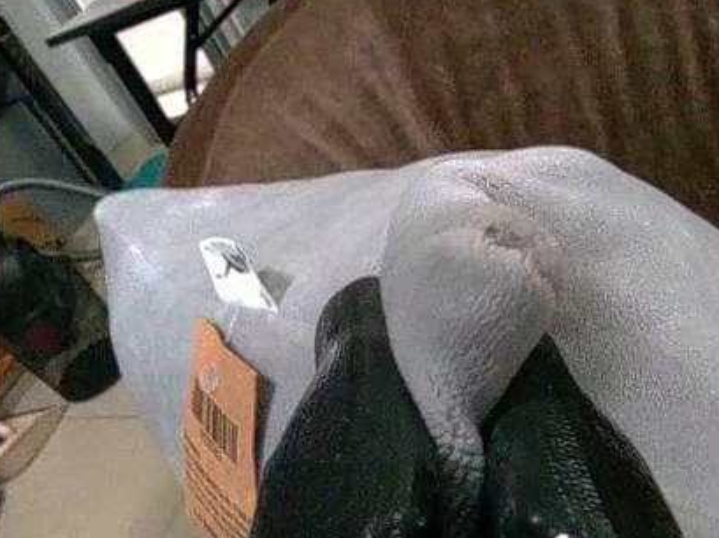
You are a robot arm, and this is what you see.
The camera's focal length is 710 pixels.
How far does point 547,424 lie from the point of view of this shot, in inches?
2.4 inches
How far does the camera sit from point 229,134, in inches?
25.2 inches
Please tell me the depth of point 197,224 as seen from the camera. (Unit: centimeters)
24.2 centimeters
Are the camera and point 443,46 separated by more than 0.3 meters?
yep
